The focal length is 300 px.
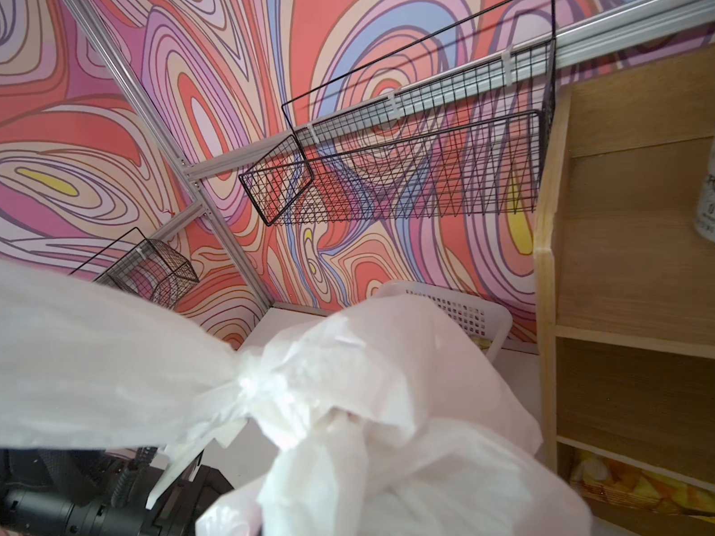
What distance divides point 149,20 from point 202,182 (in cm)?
34.2

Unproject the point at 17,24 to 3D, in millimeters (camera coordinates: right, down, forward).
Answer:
(-665, -450, 501)

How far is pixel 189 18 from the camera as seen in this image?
0.524 meters

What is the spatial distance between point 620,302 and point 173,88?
82.8cm

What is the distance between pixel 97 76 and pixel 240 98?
1.208 ft

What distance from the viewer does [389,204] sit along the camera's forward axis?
594mm

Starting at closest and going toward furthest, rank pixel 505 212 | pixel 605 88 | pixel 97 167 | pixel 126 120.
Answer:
pixel 605 88
pixel 505 212
pixel 97 167
pixel 126 120

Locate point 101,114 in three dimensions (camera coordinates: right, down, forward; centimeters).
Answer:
(-59.2, -33.5, 62.0)

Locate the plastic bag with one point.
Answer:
[368, 395]

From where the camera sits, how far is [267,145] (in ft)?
1.884

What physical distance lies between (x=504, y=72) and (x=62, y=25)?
2.818ft

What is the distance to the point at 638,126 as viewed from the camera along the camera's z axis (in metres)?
0.357

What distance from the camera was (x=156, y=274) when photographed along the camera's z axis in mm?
716

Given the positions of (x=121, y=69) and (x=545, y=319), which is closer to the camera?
(x=545, y=319)

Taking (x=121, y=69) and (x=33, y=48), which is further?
(x=121, y=69)

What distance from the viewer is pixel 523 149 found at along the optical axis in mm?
447

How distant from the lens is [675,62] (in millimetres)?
325

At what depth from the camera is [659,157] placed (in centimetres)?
34.6
